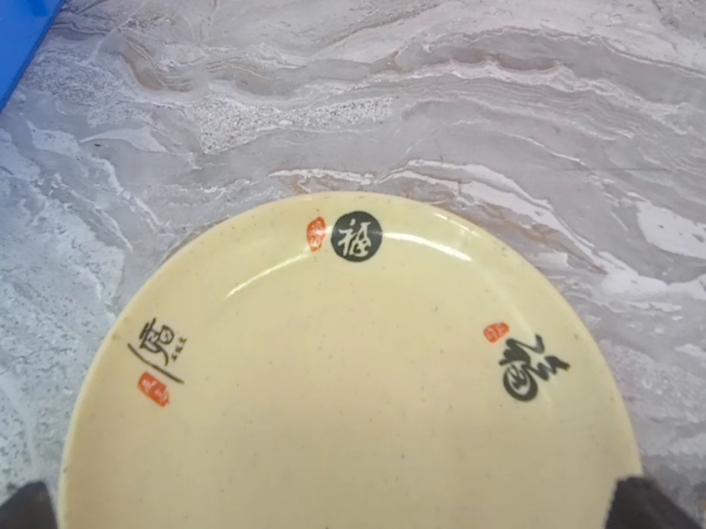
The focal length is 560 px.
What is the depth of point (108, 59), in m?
0.28
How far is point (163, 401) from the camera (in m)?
0.17
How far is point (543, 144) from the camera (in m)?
0.25
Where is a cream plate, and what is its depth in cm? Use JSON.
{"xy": [350, 451], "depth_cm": 16.6}
